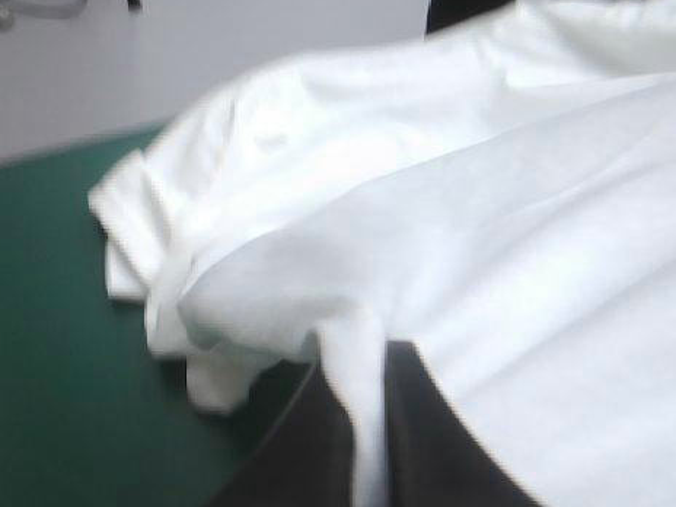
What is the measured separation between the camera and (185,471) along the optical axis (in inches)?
14.46

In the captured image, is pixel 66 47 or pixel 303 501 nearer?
pixel 303 501

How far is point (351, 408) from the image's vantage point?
0.314ft

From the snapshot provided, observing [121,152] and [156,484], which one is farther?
[121,152]

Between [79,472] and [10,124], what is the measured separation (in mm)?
1267

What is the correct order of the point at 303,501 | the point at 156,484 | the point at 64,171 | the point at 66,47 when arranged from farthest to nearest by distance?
the point at 66,47, the point at 64,171, the point at 156,484, the point at 303,501

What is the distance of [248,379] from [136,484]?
0.072 meters

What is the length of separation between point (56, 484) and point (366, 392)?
30.8 centimetres

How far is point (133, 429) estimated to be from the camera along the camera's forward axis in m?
0.376

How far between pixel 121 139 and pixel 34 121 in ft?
3.685

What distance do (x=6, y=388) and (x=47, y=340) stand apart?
3.0 centimetres

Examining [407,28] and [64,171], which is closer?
[64,171]

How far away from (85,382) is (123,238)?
3.13 inches

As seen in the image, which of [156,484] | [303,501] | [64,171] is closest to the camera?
[303,501]

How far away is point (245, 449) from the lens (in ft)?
1.226

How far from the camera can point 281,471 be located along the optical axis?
81 millimetres

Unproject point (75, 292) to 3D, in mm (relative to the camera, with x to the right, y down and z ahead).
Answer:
(-146, 21, 412)

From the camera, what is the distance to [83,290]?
41.3 cm

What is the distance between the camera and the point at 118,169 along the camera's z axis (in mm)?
426

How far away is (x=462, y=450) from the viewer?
84 millimetres

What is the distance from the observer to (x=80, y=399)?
0.383m

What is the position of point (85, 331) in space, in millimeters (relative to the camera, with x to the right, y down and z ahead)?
(-136, 42, 401)

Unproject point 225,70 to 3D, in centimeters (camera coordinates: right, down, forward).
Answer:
(-24.5, -39.8, 155.2)
